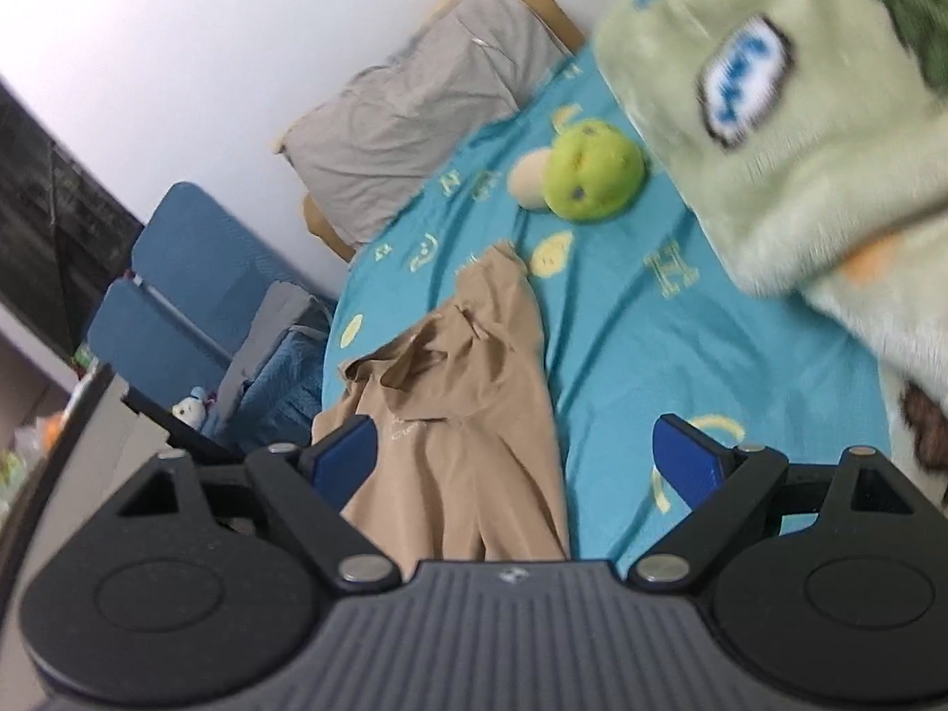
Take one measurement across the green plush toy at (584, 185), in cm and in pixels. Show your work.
Physical size ≈ 11.0 cm
Endpoints: (555, 140), (606, 218)
Size in the image = sqrt((606 - 555)^2 + (218 - 140)^2) = 93 px
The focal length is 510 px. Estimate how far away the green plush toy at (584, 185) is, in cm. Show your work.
Distance = focal length * physical size / size in the image = 510 * 11.0 / 93 = 60.3 cm
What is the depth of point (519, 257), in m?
0.573
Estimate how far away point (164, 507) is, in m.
0.069
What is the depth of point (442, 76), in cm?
103.1
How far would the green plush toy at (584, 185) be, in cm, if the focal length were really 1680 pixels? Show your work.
Distance = focal length * physical size / size in the image = 1680 * 11.0 / 93 = 198.7 cm
